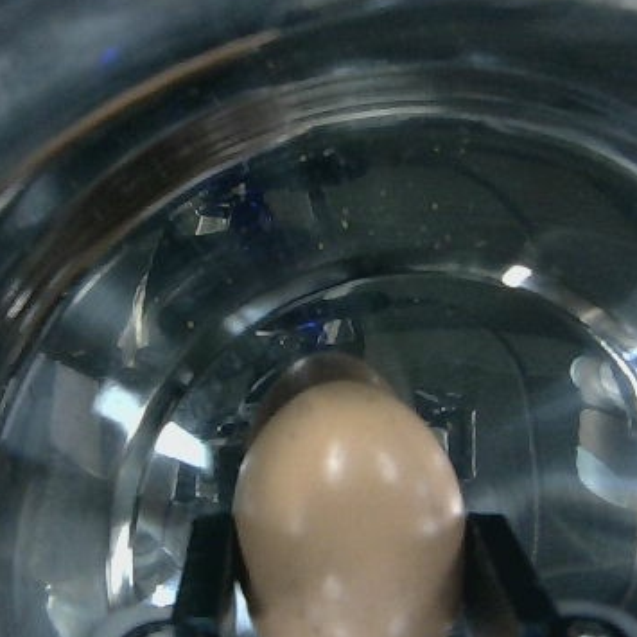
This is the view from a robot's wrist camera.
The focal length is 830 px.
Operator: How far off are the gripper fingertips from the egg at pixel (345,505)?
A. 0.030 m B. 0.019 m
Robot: A.
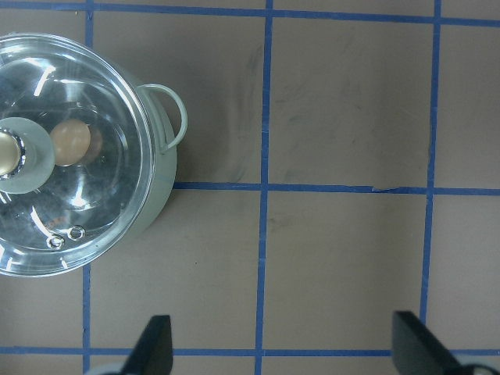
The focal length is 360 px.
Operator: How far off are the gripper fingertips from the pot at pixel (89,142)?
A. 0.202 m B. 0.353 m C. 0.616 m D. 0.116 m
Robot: B.
